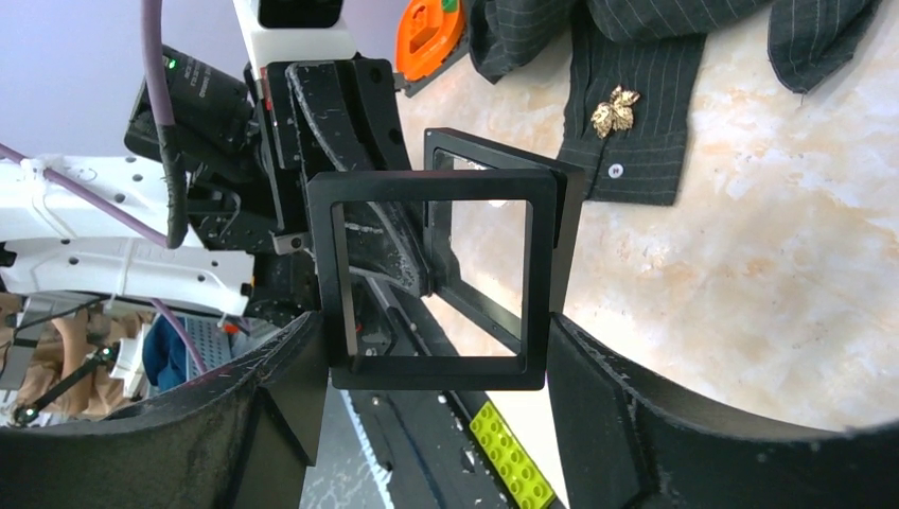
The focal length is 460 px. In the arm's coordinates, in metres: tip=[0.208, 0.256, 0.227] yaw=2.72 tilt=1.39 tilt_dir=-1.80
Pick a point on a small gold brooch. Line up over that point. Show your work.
Small gold brooch: pixel (613, 116)
Going straight down, the gripper lands at: (686, 392)
Error right in the picture ~ -0.007 m
Error up in the picture ~ 0.219 m
Picture right, in the arm's axes = (cos(yaw), sin(yaw)) = (cos(2.72), sin(2.72)) = (-0.912, 0.409)
Picture up, in the arm's axes = (-sin(yaw), cos(yaw)) = (-0.409, -0.912)
Move = error right * picture right + error up * picture up = -0.007 * (-0.912, 0.409) + 0.219 * (-0.409, -0.912) = (-0.083, -0.203) m
Target = tip + move = (0.208, 0.256) + (-0.083, -0.203) = (0.125, 0.053) m
Length of the move = sqrt((-0.083)**2 + (-0.203)**2) = 0.219 m
Already lined up (within 0.02 m)? 0.219 >= 0.02, so no
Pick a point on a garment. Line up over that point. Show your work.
Garment: pixel (638, 37)
Going straight down, the gripper lands at: (686, 392)
Error right in the picture ~ 0.036 m (measured parallel to the ground, though from here the point appears left of the landing spot)
Error up in the picture ~ 0.239 m
Picture right, in the arm's axes = (cos(yaw), sin(yaw)) = (cos(2.72), sin(2.72)) = (-0.912, 0.409)
Picture up, in the arm's axes = (-sin(yaw), cos(yaw)) = (-0.409, -0.912)
Move = error right * picture right + error up * picture up = 0.036 * (-0.912, 0.409) + 0.239 * (-0.409, -0.912) = (-0.131, -0.203) m
Target = tip + move = (0.208, 0.256) + (-0.131, -0.203) = (0.077, 0.053) m
Length of the move = sqrt((-0.131)**2 + (-0.203)**2) = 0.242 m
Already lined up (within 0.02 m)? 0.242 >= 0.02, so no
